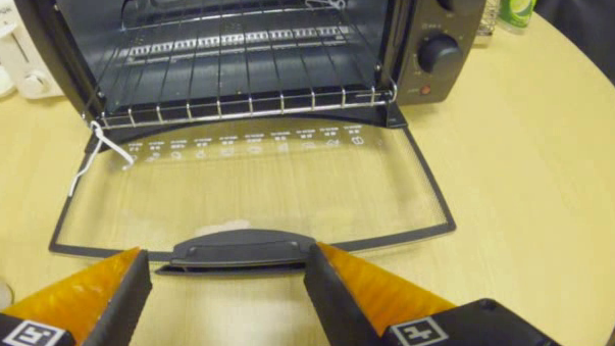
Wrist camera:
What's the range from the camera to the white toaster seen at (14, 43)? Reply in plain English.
Measured from the camera, the white toaster seen at (14, 43) is 8.2 inches away.
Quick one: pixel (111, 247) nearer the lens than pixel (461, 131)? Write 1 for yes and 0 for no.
1
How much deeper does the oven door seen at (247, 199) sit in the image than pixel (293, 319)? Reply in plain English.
The camera's distance to the oven door seen at (247, 199) is greater than its distance to pixel (293, 319) by 1.8 inches.
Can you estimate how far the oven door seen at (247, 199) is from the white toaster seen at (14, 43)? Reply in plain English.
Taking depth into account, the white toaster seen at (14, 43) and the oven door seen at (247, 199) are 11.5 inches apart.
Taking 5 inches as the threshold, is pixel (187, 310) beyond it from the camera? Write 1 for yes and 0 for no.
1
